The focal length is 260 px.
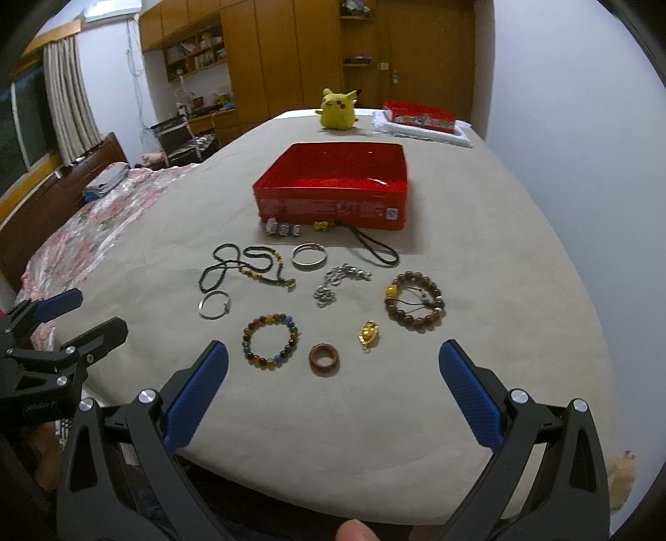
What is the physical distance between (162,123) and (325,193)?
98.14 inches

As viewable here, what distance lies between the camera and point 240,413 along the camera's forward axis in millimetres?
207

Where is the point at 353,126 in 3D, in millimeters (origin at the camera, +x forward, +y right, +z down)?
(848, 72, -548)

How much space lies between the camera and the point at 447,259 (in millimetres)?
336

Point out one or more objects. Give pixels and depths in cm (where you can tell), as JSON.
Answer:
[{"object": "brown ring", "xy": [324, 359]}, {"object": "silver chain", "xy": [336, 276]}, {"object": "gold pendant", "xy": [369, 334], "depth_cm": 25.7}, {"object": "wooden bead bracelet", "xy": [414, 301]}, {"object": "multicolour bead bracelet", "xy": [271, 341]}]

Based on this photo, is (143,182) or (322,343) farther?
(143,182)

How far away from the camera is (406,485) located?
15.3 centimetres

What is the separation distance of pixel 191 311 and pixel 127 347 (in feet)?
0.382

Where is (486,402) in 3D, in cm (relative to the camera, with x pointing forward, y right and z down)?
(6.6, 5.1, 4.4)

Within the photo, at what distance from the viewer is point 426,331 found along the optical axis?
10.24 inches

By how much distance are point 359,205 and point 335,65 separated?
83.29 inches

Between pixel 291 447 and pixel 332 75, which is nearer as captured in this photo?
pixel 291 447

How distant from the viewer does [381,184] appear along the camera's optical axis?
49.7 cm

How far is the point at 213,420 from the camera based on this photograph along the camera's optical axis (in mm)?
201

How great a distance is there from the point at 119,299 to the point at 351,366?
39.1 centimetres

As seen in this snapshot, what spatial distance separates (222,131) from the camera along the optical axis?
2.283 metres

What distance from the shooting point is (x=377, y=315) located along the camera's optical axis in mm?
280

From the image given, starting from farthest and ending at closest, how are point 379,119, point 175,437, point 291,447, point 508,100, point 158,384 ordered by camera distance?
1. point 508,100
2. point 379,119
3. point 158,384
4. point 291,447
5. point 175,437
